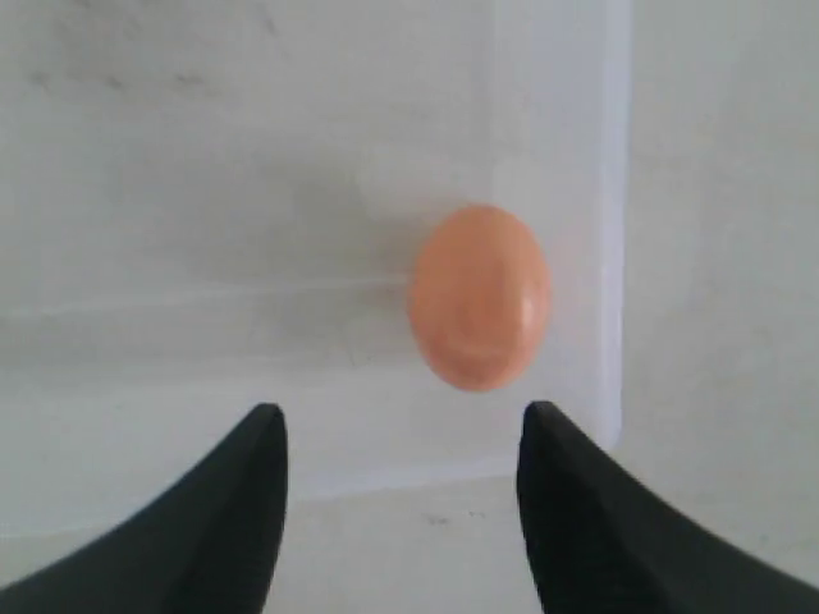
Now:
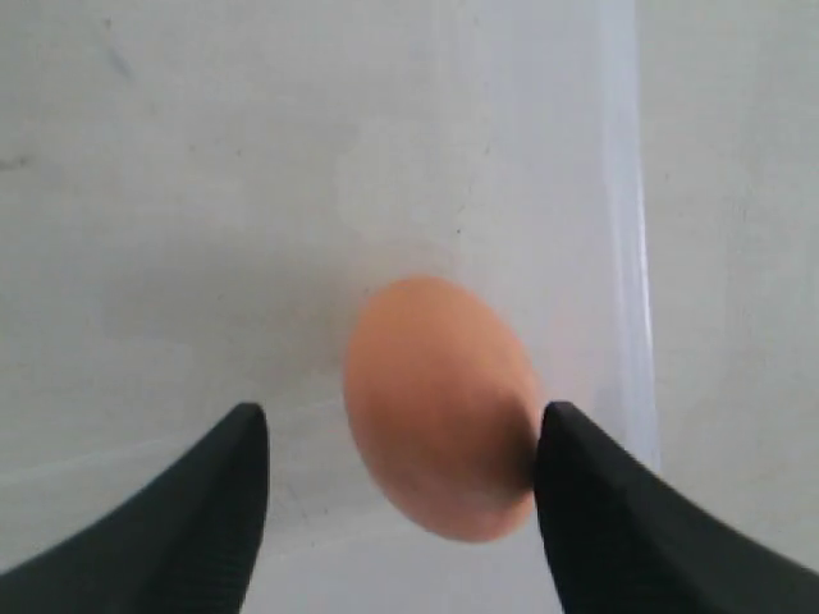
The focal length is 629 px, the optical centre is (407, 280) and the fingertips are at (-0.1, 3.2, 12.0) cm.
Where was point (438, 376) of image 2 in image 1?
[485, 276]
